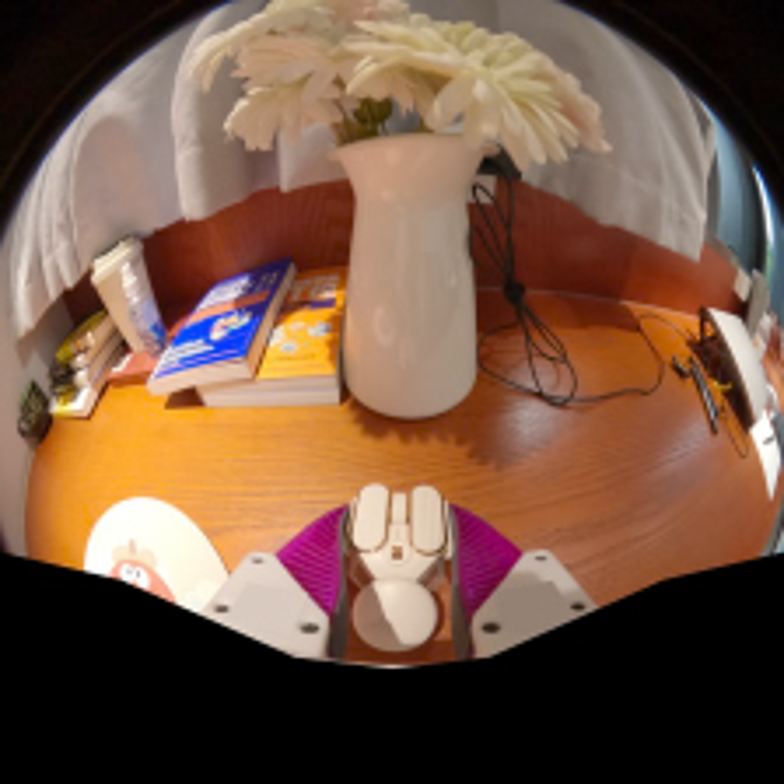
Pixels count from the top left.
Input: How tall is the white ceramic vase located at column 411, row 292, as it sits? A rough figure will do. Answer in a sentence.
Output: Its top is 213 millimetres up.
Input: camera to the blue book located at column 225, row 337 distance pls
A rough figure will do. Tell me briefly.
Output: Depth: 267 millimetres.
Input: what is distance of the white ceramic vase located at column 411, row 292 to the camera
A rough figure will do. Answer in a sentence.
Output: I'd estimate 199 millimetres.
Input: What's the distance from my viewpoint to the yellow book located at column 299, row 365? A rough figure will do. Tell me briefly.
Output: 266 millimetres.
